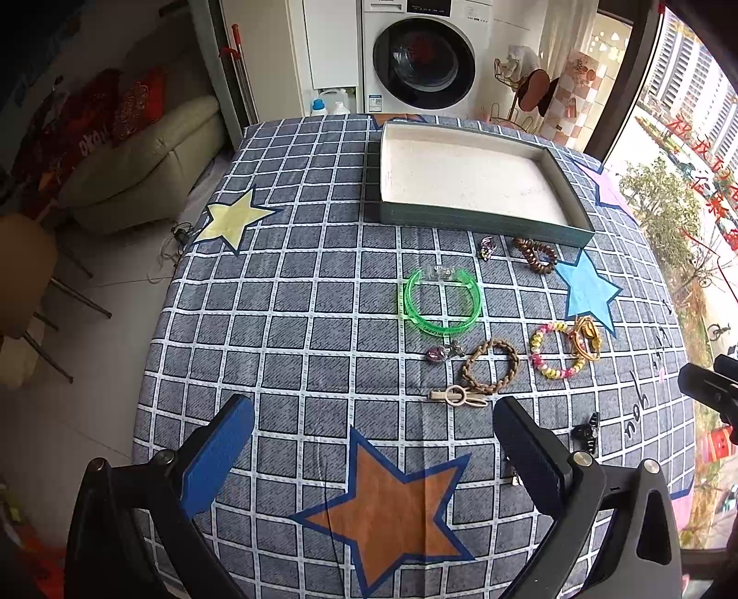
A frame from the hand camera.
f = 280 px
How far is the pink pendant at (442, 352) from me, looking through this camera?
Maybe 0.251 m.
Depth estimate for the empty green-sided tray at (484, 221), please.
It's roughly 0.300 m from the lens.
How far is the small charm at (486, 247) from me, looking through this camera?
Close to 0.301 m.
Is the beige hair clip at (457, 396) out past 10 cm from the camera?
yes
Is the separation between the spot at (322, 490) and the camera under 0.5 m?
yes
